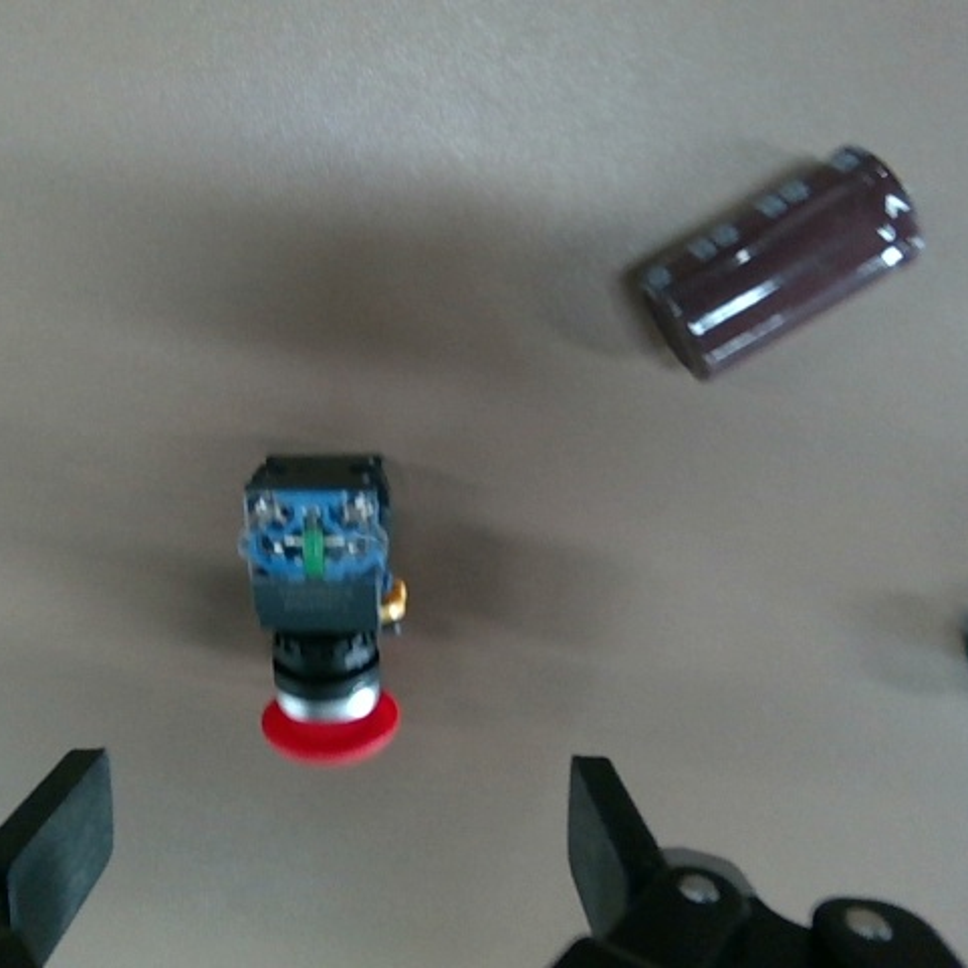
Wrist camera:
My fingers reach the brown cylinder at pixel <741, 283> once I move 3.4 inches to the right, 4.0 inches up and 0.6 inches forward.
